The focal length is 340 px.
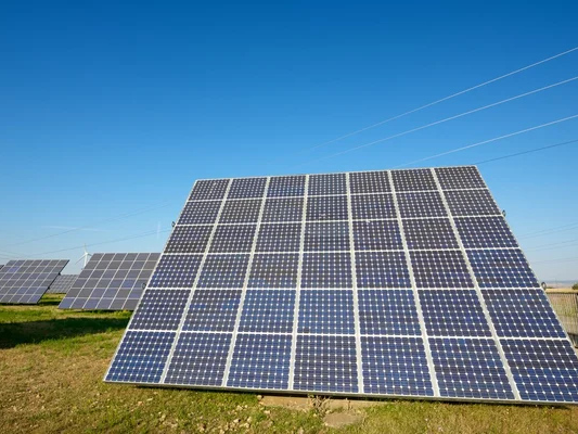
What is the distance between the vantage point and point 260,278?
11.1 meters

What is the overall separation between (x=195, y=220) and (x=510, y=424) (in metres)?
11.7

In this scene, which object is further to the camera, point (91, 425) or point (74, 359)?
point (74, 359)

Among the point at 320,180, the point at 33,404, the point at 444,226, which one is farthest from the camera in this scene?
the point at 320,180

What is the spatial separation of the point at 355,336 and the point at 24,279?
4488 cm

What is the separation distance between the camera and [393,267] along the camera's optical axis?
424 inches

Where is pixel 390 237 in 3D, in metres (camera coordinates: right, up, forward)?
(3.56, -0.70, 11.82)

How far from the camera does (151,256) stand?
33.3m

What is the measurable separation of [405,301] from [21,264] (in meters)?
52.1

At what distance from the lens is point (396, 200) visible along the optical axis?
13366 millimetres

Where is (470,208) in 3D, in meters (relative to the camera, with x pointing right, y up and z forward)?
(6.67, 0.30, 12.47)

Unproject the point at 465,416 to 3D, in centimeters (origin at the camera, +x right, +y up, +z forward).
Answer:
(412, -464, 790)

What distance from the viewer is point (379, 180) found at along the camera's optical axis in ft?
47.8

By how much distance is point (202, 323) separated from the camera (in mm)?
10066

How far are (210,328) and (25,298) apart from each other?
36.2m

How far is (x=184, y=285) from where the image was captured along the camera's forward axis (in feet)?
37.0

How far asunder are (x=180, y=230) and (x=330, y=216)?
5947 mm

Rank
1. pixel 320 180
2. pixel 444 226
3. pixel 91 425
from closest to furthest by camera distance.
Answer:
pixel 91 425 → pixel 444 226 → pixel 320 180

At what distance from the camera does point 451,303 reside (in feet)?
31.5

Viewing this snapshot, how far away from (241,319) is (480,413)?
21.3 ft

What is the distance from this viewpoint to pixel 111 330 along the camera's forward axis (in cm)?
2011

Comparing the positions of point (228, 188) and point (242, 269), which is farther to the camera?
point (228, 188)
